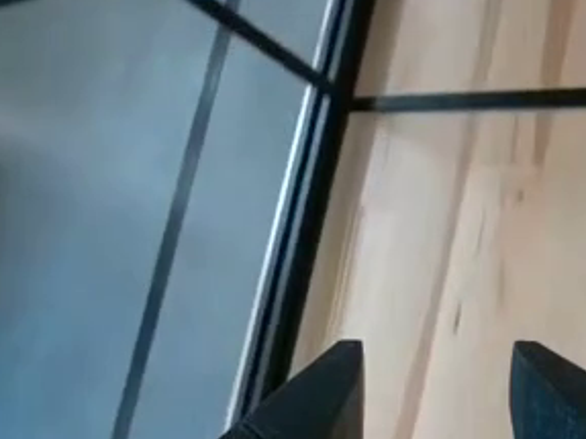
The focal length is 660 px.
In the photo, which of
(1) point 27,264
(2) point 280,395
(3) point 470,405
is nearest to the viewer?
(2) point 280,395

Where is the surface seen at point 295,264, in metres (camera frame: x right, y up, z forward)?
(0.002, -0.028, 0.416)

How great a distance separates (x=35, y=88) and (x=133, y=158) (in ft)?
2.798

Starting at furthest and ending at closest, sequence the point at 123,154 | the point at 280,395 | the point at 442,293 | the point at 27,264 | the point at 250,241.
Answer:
1. the point at 27,264
2. the point at 123,154
3. the point at 250,241
4. the point at 442,293
5. the point at 280,395

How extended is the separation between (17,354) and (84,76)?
103.0 cm

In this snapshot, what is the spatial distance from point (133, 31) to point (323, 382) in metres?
2.536

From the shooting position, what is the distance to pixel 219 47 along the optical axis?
2.091m

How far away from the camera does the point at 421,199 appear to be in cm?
38.1

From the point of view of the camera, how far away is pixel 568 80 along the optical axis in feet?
1.107

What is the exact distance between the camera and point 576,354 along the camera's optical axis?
0.295 metres

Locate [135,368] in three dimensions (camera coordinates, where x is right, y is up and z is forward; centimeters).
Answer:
(-43.9, -42.5, 193.2)

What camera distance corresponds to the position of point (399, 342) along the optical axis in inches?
14.32

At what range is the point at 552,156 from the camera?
0.332m

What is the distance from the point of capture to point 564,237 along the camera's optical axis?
0.315 m

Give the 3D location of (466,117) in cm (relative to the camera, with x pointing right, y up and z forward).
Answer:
(10.0, 5.9, 37.5)

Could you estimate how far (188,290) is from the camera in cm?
187.5

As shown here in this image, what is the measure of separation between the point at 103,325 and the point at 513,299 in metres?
1.931

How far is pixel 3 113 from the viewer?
2.982 m

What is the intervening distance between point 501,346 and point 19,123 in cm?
283.3

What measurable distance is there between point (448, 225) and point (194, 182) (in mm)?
1668

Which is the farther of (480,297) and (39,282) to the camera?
(39,282)

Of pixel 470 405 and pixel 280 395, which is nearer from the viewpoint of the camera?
pixel 280 395
